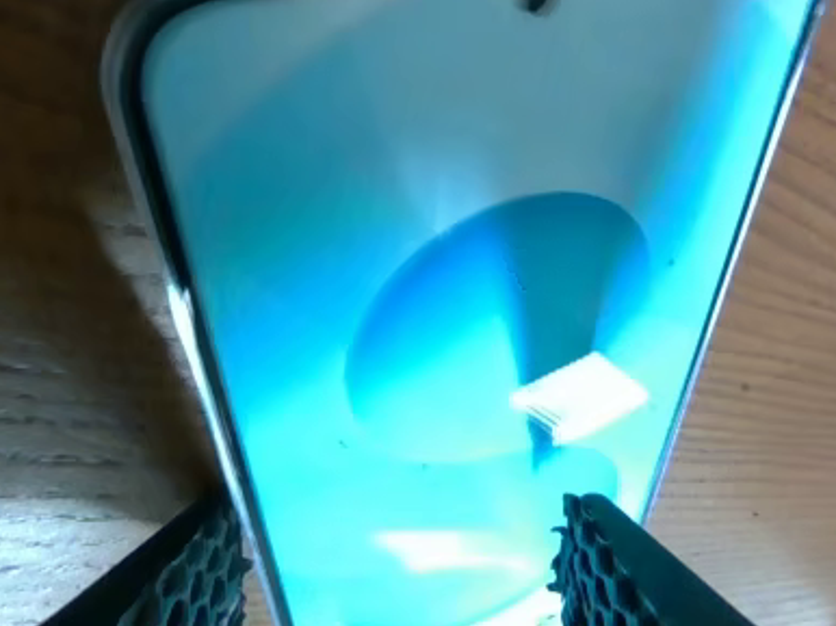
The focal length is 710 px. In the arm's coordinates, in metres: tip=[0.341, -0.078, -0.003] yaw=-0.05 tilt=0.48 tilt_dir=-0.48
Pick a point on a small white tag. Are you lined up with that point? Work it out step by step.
Small white tag: at (588, 393)
Going straight down, the gripper lands at: (372, 507)
Offset right in the picture ≈ 0.034 m
Offset up in the picture ≈ 0.011 m
Picture right, in the arm's axes = (cos(yaw), sin(yaw)) = (cos(-0.05), sin(-0.05)) = (0.999, -0.050)
Picture up, in the arm's axes = (-sin(yaw), cos(yaw)) = (0.050, 0.999)
Move = offset right × picture right + offset up × picture up = 0.034 × (0.999, -0.050) + 0.011 × (0.050, 0.999) = (0.035, 0.009) m
Goal = tip + move = (0.341, -0.078) + (0.035, 0.009) = (0.376, -0.069) m
Distance to move = √(0.035² + 0.009²) = 0.036 m
Lined up (within 0.02 m)? 0.036 ≥ 0.02, so no
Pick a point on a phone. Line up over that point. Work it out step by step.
Phone: at (447, 113)
Going straight down, the gripper lands at: (372, 507)
Offset right in the picture ≈ 0.008 m
Offset up in the picture ≈ 0.058 m
Picture right, in the arm's axes = (cos(yaw), sin(yaw)) = (cos(-0.05), sin(-0.05)) = (0.999, -0.050)
Picture up, in the arm's axes = (-sin(yaw), cos(yaw)) = (0.050, 0.999)
Move = offset right × picture right + offset up × picture up = 0.008 × (0.999, -0.050) + 0.058 × (0.050, 0.999) = (0.011, 0.058) m
Goal = tip + move = (0.341, -0.078) + (0.011, 0.058) = (0.352, -0.020) m
Distance to move = √(0.011² + 0.058²) = 0.059 m
Lined up before the move (within 0.02 m)? 0.059 ≥ 0.02, so no
